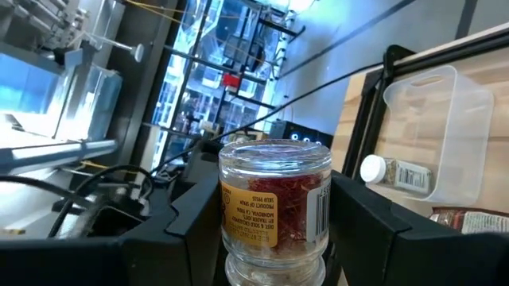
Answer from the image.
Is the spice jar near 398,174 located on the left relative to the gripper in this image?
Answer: No.
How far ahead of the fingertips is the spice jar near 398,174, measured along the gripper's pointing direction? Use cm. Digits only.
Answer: 26.1
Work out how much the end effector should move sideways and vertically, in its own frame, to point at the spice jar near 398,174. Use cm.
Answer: right by 21.5, down by 13.3
